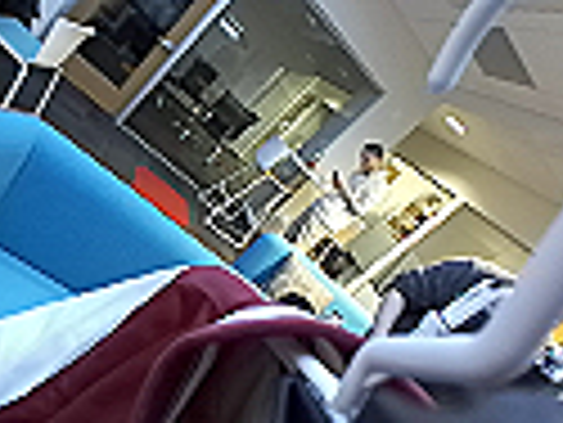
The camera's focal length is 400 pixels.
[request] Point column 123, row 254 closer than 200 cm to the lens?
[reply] yes
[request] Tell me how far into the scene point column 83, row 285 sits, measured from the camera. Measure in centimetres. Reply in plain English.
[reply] The depth is 101.5 cm.
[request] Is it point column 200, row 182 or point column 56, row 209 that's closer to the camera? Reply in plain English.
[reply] I'd say point column 56, row 209.
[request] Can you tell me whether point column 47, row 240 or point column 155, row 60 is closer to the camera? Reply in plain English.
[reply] Point column 47, row 240 is nearer.
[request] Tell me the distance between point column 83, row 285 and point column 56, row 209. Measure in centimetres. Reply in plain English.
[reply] It's about 22.2 cm.
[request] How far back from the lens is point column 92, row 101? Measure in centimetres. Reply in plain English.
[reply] I'd estimate 351.4 cm.
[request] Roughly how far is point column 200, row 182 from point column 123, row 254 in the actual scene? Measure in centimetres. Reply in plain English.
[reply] It's about 309.1 cm.
